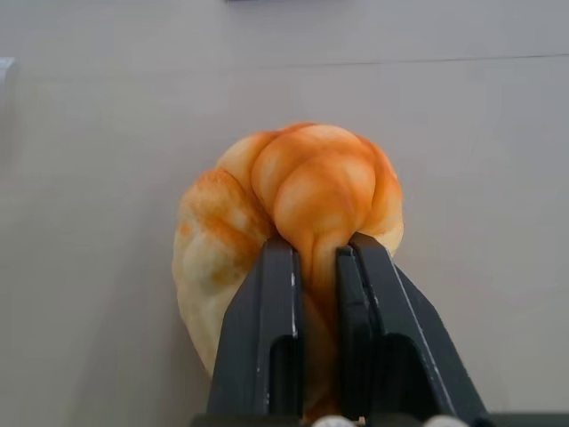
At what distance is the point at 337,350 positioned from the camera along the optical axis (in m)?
0.069

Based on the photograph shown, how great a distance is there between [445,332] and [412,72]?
195mm

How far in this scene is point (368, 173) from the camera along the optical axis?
8.9cm

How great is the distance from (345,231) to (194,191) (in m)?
0.049

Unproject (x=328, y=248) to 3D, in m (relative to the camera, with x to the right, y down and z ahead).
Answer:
(0.010, 0.008, 0.076)

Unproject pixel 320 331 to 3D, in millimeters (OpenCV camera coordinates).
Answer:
(8, 24, 70)

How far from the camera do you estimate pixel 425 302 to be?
0.065 m

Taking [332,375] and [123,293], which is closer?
[332,375]

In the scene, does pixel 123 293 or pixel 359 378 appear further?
pixel 123 293

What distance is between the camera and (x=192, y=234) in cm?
9.7

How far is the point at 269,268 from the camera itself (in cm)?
7.2

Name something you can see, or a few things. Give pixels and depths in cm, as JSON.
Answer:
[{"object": "orange snack", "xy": [290, 209], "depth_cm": 8.1}]

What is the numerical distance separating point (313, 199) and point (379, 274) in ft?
0.071

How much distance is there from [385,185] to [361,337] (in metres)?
0.045

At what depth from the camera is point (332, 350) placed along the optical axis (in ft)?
0.227

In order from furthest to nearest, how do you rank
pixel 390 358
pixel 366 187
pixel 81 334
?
pixel 81 334 > pixel 366 187 > pixel 390 358

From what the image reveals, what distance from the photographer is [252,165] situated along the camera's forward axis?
100mm

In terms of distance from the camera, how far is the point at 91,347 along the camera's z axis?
0.105 meters
